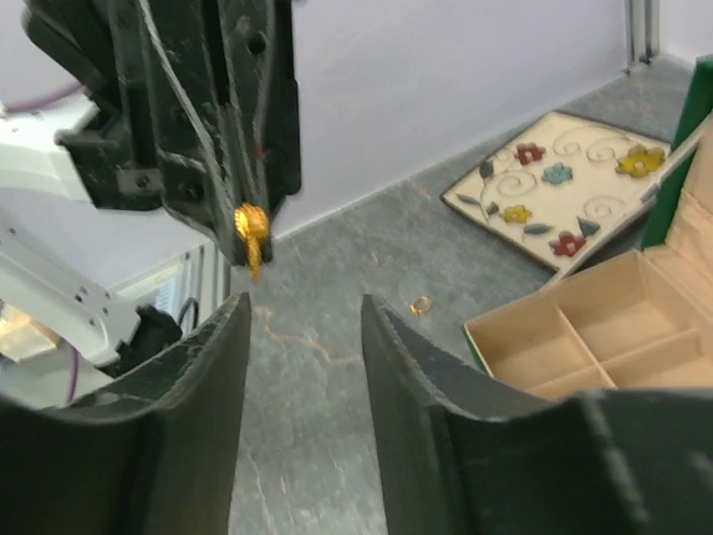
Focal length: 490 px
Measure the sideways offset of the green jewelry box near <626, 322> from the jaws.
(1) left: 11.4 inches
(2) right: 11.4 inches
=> 2
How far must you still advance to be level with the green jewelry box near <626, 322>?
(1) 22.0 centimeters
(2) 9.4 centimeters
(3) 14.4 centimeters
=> 3
